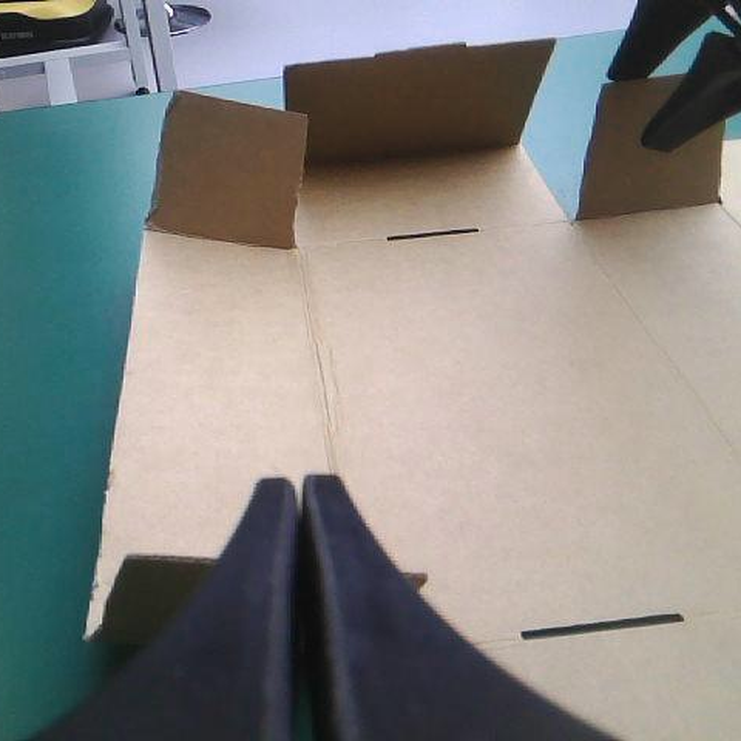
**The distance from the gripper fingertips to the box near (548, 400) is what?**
About 28.0 cm.

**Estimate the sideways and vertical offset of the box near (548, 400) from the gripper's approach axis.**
Right 12.5 cm / down 9.1 cm.

